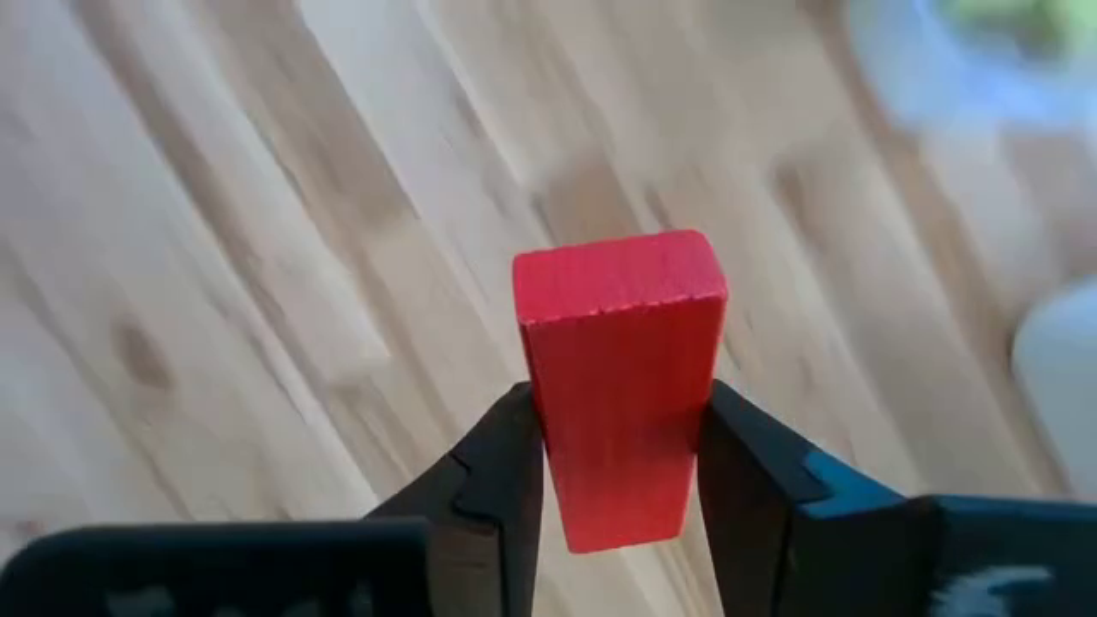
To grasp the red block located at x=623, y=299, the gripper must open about 2.8 cm.
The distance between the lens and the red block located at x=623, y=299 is 7.8 cm.
